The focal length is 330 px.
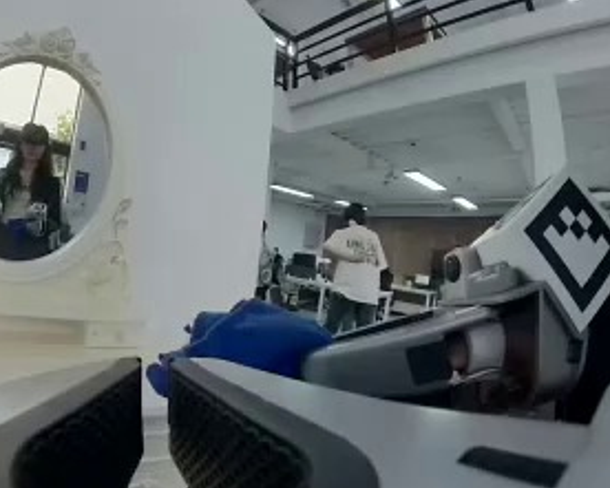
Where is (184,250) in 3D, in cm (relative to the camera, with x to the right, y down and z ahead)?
(-38.4, 2.8, 104.5)

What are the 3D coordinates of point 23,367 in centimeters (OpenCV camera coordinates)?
(-53.8, 28.5, 50.5)

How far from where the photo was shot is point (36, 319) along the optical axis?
602 mm

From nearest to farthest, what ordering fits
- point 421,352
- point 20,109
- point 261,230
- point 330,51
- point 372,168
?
point 421,352
point 20,109
point 261,230
point 330,51
point 372,168

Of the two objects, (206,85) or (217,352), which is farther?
(206,85)

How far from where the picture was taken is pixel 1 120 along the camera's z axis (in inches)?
22.08

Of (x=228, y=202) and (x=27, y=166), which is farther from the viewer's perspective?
(x=228, y=202)

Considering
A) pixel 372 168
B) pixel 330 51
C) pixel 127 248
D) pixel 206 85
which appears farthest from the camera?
pixel 372 168

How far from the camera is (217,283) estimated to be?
118.3cm

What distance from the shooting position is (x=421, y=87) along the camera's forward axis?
2825 millimetres

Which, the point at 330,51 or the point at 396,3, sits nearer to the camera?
the point at 396,3

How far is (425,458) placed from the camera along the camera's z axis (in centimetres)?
6.9

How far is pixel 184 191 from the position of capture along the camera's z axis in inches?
40.19

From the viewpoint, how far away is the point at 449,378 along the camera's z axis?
16.8 cm

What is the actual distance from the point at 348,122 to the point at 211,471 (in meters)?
3.727

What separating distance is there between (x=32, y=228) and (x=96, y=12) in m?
0.685

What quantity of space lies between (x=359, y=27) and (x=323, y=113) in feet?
3.585

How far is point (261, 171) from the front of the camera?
1.341 meters

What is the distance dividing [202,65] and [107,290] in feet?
2.772

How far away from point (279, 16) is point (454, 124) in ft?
9.598

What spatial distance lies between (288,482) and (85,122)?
1000mm

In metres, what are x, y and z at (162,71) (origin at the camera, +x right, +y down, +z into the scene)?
(-0.425, -0.558, 0.909)

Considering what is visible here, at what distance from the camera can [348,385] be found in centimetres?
18.1
